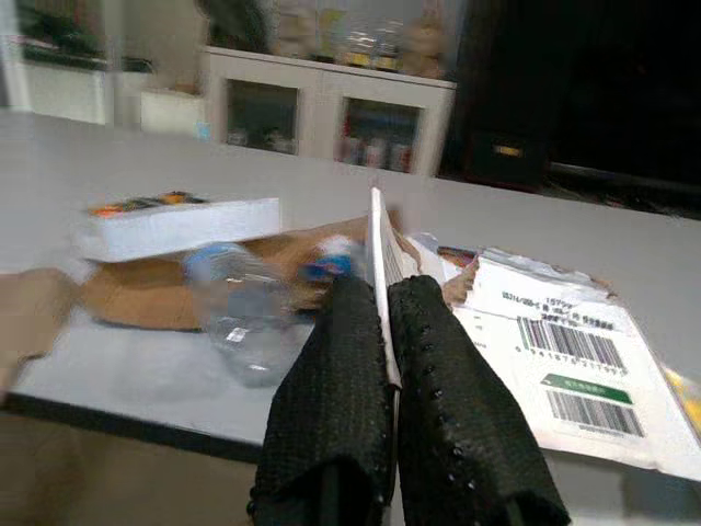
I'm trying to figure out if the point at (575, 301) or the point at (131, 228) is closer to the camera. Which? Answer: the point at (575, 301)
I'm trying to figure out if the point at (401, 290) or the point at (169, 408) is closer to the camera. Which? Answer: the point at (401, 290)
I'm trying to figure out if the point at (192, 226) or the point at (300, 391) is closer to the camera. Which? Answer: the point at (300, 391)
what depth is the point at (30, 113) at
Use inches. Round it. Answer: around 35 inches
What's the straight distance from the point at (300, 391) over to the point at (30, 113)? Use inches. Round it. Answer: around 42 inches
How far is the point at (575, 301) away from the point at (192, 226)? Use inches. Round it. Answer: around 12 inches
